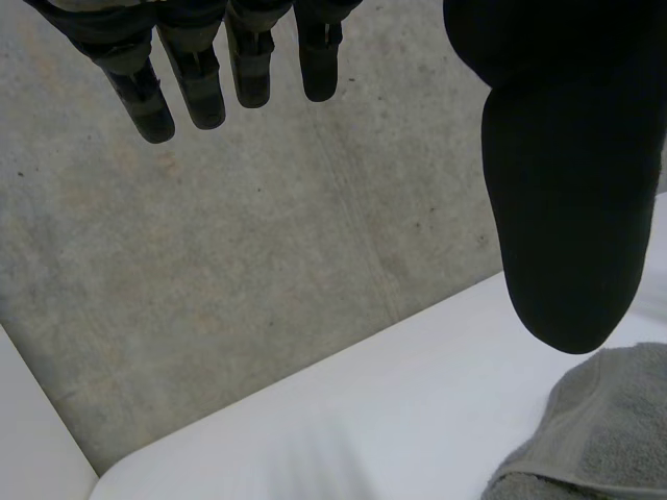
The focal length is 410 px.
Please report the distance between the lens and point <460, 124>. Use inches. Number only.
28.7
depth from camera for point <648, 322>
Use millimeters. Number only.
508
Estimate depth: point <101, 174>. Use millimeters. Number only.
612
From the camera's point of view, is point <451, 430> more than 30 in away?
no
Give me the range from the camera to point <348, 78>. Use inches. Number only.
26.5
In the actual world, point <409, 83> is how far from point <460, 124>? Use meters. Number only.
0.118
